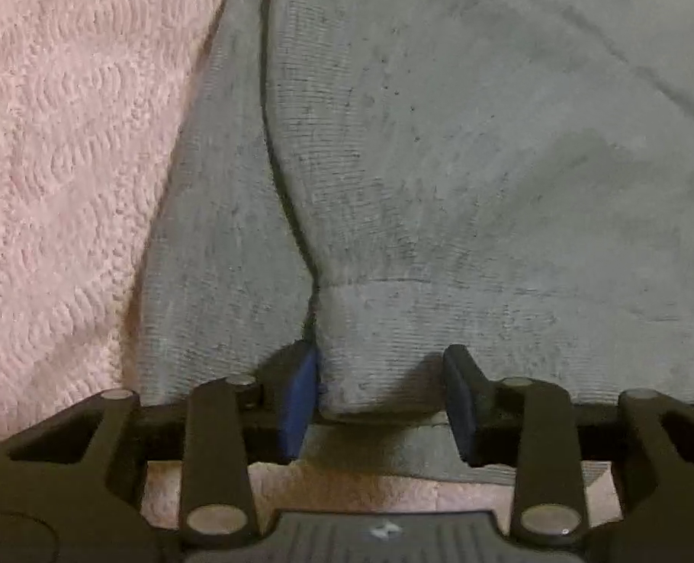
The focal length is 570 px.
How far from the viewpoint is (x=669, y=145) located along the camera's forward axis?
0.245m

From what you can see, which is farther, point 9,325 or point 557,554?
point 9,325

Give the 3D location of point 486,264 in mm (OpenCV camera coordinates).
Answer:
(44, -5, 177)

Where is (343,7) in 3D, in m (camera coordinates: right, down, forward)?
(-0.002, -0.091, 0.174)

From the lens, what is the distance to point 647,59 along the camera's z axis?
0.253 m

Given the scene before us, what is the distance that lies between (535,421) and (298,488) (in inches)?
3.24

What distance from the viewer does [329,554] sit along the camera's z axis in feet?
0.196

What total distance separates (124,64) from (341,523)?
137mm

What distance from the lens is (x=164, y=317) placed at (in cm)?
13.8

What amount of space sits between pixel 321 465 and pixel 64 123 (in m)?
0.117

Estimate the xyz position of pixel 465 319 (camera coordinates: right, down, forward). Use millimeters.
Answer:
(35, 12, 167)

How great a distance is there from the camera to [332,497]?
0.501 ft

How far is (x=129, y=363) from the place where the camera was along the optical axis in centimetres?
13.8

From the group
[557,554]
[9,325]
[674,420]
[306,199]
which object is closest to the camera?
[557,554]

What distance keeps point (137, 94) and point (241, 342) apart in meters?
0.075

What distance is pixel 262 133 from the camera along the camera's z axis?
0.160 metres

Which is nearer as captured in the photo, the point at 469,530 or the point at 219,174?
the point at 469,530

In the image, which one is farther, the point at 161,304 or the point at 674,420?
the point at 161,304

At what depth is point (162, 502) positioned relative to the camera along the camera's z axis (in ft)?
0.422

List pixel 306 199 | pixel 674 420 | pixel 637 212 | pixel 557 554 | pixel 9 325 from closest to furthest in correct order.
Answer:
pixel 557 554, pixel 674 420, pixel 9 325, pixel 306 199, pixel 637 212

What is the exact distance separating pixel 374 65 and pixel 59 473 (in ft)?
0.503

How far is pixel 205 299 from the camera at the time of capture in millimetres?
144

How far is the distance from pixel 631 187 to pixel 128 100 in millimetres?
202
